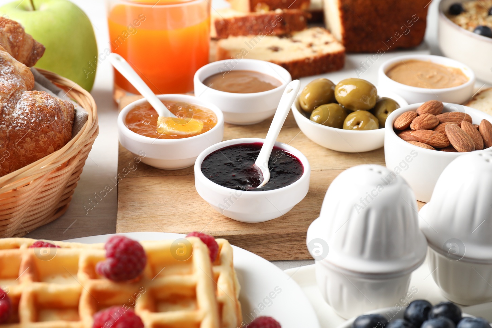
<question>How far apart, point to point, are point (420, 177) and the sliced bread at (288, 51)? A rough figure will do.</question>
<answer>0.25m.</answer>
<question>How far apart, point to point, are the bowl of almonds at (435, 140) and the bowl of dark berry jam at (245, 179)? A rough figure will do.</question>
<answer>0.12m.</answer>
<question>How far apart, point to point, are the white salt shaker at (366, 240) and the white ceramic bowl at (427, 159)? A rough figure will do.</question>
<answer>0.11m.</answer>
